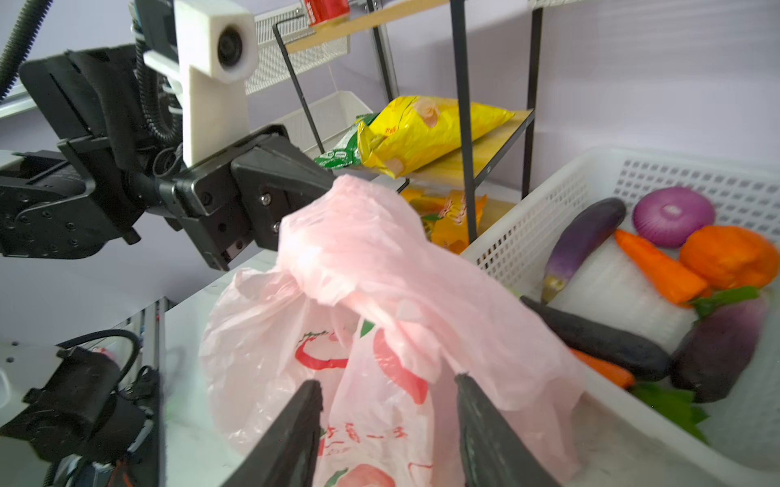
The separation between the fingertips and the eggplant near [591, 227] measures 420 mm.
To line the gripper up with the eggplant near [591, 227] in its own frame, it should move 297 mm to the right and 77 mm down.
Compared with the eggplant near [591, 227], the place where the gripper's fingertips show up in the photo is lower.
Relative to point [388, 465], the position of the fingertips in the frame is higher.
